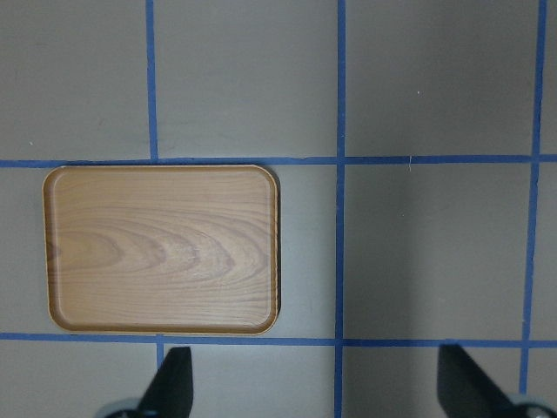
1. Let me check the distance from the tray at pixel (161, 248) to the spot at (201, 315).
10.4 centimetres.
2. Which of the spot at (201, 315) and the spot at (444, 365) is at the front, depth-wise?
The spot at (444, 365).
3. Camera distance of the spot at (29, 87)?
52.7 centimetres.
